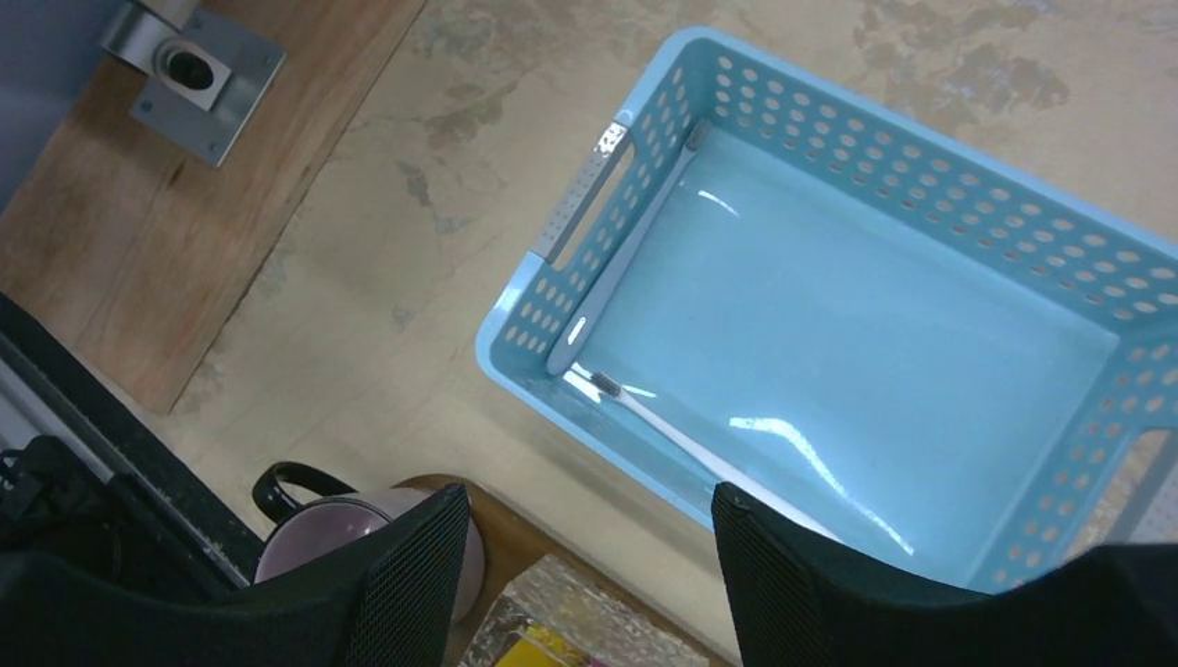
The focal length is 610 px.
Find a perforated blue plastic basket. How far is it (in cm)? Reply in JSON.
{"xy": [889, 320], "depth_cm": 34.8}
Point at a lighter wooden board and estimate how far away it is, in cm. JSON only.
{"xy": [140, 229], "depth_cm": 44.8}
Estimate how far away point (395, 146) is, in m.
0.429
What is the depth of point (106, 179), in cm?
46.0
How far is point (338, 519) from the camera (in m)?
0.296
